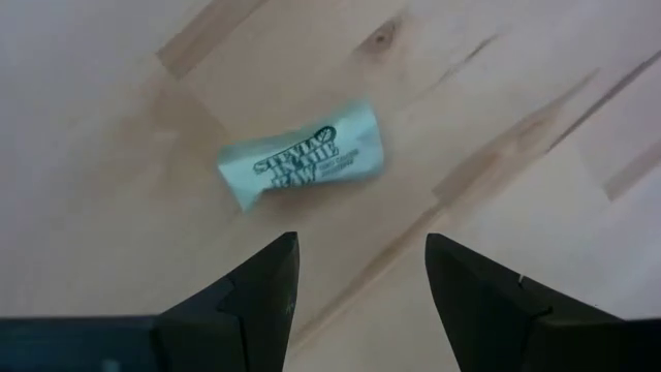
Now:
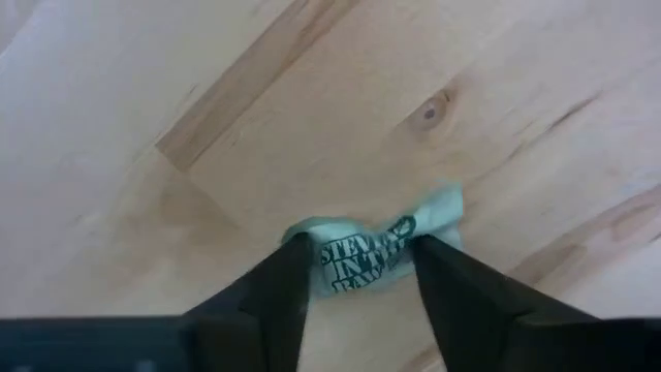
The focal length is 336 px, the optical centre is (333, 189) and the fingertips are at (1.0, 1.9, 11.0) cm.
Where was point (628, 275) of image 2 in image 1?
[524, 186]
